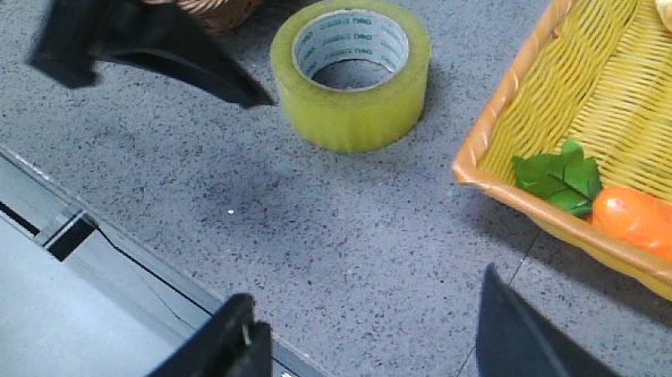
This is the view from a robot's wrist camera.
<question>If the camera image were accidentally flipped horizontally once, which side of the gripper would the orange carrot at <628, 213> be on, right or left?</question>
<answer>Left</answer>
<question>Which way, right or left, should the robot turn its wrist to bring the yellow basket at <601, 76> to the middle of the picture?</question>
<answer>Right</answer>
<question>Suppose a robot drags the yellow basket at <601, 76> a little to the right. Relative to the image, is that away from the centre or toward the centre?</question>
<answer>Away from the centre</answer>
